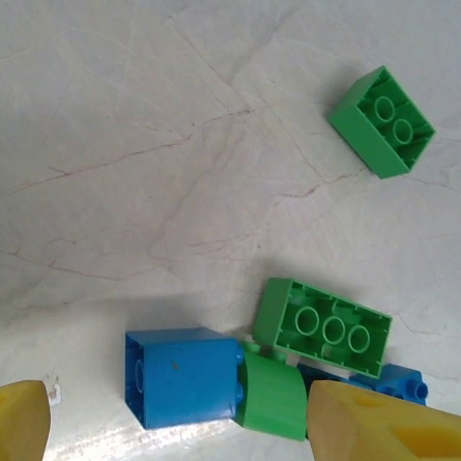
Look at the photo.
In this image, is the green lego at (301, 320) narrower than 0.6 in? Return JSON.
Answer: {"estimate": false}
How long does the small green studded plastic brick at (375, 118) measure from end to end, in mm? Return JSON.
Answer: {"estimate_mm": 52}
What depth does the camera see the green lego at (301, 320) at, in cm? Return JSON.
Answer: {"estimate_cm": 19.1}
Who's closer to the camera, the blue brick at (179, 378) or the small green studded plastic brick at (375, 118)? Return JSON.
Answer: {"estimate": "blue brick"}
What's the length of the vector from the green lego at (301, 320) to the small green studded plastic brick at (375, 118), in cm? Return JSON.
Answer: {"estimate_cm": 11.1}
